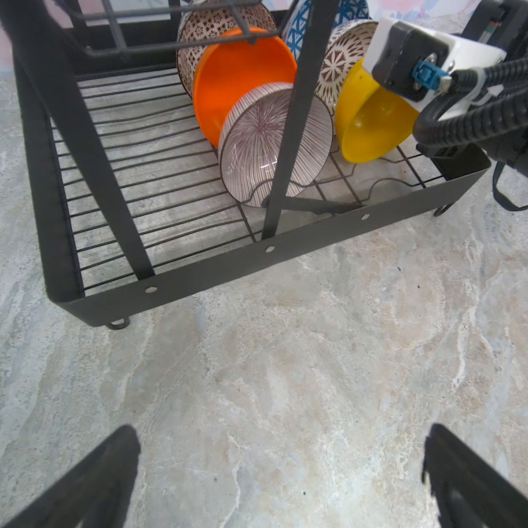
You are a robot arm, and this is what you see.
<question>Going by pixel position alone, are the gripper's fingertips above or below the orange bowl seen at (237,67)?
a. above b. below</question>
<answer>b.</answer>
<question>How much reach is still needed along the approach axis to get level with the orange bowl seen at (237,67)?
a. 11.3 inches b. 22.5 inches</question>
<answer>a.</answer>
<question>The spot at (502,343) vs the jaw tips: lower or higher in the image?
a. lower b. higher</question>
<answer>b.</answer>
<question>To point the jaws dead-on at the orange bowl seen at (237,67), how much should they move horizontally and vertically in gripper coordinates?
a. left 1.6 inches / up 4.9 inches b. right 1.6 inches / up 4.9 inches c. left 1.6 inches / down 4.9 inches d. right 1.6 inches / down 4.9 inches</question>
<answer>a.</answer>
